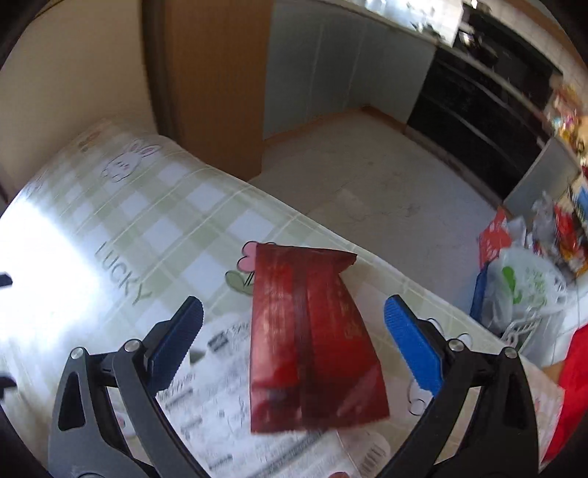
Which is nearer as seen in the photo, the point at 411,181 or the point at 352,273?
the point at 352,273

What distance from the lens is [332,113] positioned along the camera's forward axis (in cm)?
117.6

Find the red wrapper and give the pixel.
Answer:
(312, 338)

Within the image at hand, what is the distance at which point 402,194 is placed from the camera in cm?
103.4

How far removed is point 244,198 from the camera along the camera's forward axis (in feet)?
0.841

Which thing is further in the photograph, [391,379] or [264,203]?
[264,203]

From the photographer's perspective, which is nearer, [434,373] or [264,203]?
[434,373]

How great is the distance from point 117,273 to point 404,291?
0.303 meters

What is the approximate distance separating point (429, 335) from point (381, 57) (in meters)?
1.669

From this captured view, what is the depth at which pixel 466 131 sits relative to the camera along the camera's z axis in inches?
41.60

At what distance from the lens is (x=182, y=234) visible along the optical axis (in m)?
0.219

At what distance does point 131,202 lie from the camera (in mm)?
234

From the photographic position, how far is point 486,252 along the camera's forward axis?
0.829 metres

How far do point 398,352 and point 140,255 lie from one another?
0.275 m

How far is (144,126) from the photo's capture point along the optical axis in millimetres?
446

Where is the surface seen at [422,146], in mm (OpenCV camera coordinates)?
(930, -652, 1369)

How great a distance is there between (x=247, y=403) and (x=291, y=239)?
162mm

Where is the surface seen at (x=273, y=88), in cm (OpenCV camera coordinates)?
(-8.1, -58.2, 75.8)

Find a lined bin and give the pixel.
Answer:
[522, 291]
